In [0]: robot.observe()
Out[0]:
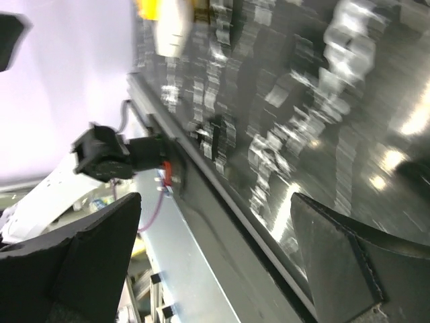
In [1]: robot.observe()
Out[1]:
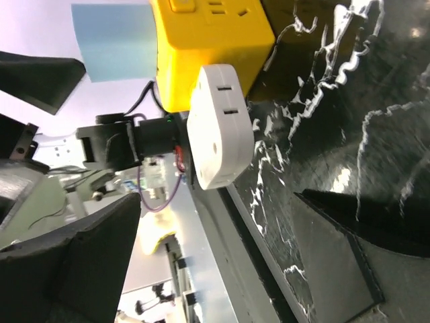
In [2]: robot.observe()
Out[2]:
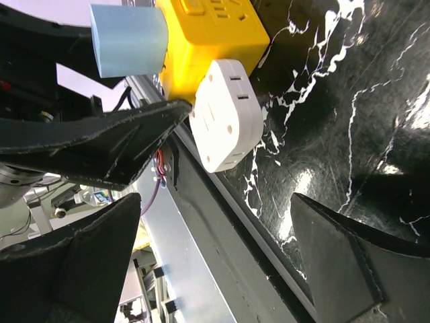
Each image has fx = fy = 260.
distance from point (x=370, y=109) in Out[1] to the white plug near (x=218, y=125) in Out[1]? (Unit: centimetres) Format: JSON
{"answer_cm": 5.9}
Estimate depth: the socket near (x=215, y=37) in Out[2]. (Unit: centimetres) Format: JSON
{"answer_cm": 15.2}
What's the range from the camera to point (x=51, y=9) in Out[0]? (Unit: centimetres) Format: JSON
{"answer_cm": 53.8}
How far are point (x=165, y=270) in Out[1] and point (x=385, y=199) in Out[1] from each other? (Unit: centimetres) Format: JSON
{"answer_cm": 296.8}
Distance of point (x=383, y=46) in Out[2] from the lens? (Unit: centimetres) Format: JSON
{"answer_cm": 10.9}
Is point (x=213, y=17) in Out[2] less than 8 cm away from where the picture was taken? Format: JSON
{"answer": false}
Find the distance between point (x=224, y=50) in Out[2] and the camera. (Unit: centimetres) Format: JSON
{"answer_cm": 15.6}
